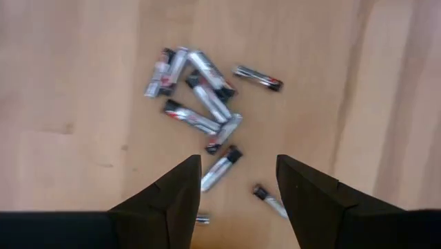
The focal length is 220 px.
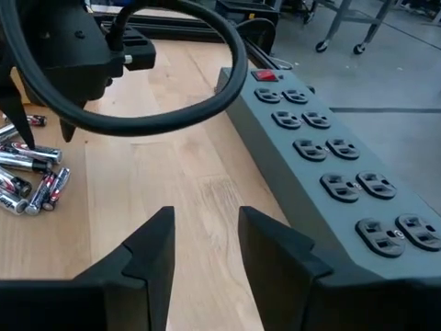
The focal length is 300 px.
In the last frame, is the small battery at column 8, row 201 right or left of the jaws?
Left.
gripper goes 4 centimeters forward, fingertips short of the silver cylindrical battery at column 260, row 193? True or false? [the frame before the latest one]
True.
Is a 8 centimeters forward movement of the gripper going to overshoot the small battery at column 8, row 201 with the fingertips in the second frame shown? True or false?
False.
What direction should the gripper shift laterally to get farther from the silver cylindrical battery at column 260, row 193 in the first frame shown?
Left.
